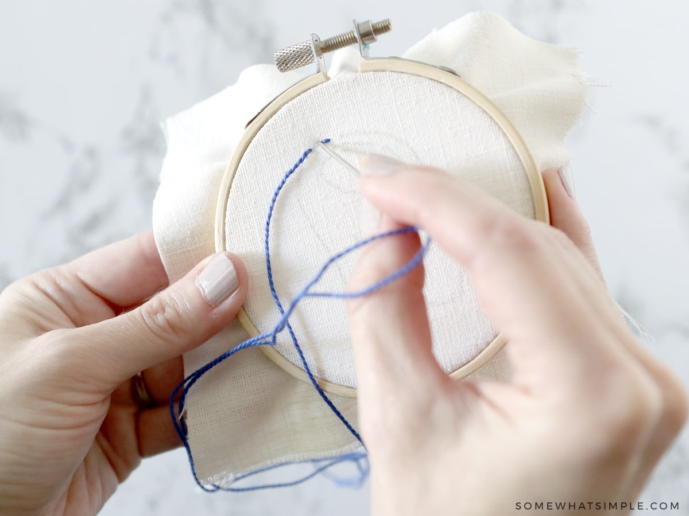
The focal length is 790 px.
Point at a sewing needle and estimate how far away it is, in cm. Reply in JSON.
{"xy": [338, 157], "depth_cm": 24.4}
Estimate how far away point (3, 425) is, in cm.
23.8
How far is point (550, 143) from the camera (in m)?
0.272
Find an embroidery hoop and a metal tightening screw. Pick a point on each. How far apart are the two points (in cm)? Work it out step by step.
Embroidery hoop: at (375, 67), depth ~ 24.3 cm
Metal tightening screw: at (328, 45), depth ~ 24.5 cm
Difference in the image plane ~ 1.6 cm
Depth difference = 24.5 - 24.3 = 0.2 cm
Distance = sqrt(difference in the image plane**2 + depth difference**2) = sqrt(1.6**2 + 0.2**2) = 1.6 cm
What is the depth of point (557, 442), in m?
0.175
